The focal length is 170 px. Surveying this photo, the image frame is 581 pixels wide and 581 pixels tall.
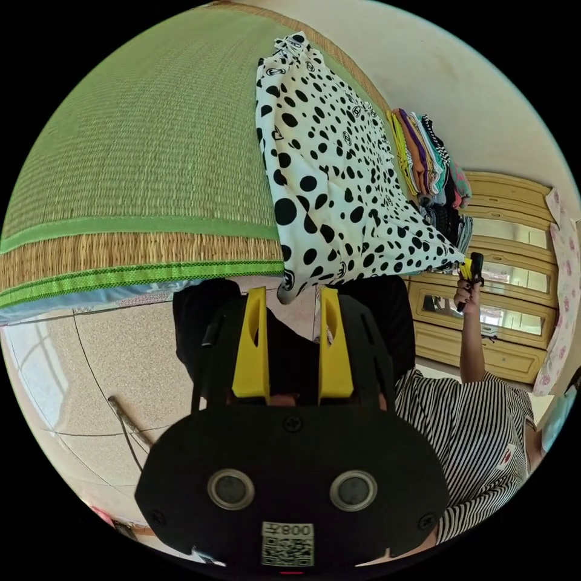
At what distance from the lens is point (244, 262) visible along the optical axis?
161 mm

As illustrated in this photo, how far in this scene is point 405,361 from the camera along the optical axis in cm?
43.2

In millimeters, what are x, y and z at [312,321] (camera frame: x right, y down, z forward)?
(130, 166, 1128)

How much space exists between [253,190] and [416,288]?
1660 mm

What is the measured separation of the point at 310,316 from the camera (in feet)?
3.618

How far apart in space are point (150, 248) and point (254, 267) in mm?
99

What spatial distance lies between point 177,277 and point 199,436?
0.407 feet

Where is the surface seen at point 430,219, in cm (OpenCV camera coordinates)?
(89.9, -50.0, 83.7)

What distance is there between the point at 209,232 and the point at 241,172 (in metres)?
0.073

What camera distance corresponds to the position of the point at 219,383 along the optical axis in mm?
64

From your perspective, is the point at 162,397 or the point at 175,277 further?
the point at 162,397

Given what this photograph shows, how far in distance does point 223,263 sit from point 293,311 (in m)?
0.864

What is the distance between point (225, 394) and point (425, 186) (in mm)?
1062

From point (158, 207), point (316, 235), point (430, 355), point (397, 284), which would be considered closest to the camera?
point (158, 207)

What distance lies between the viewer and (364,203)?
0.297 metres

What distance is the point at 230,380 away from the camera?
0.065m

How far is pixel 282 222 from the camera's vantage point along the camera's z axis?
17.5 cm

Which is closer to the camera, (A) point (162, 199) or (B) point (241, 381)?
(B) point (241, 381)

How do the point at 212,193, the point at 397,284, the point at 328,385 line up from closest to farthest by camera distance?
the point at 328,385
the point at 212,193
the point at 397,284

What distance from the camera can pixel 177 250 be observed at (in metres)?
0.121

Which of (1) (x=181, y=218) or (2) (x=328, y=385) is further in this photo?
(1) (x=181, y=218)

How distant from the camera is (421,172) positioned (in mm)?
504

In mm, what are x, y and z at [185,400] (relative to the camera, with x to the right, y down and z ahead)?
(-510, 496, 625)
